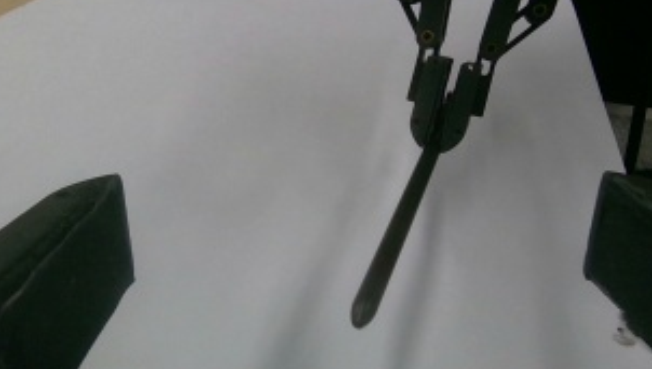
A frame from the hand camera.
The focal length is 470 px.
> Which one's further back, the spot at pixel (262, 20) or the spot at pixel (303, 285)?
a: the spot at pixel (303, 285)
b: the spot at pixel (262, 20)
b
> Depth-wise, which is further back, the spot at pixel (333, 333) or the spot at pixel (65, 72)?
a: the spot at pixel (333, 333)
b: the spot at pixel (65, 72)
b
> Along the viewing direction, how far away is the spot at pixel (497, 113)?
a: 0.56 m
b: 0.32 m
b
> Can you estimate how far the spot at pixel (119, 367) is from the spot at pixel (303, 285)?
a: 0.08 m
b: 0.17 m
a
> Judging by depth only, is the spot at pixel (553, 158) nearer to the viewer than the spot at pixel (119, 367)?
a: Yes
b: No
b
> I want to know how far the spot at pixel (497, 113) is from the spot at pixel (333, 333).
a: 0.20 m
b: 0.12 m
a
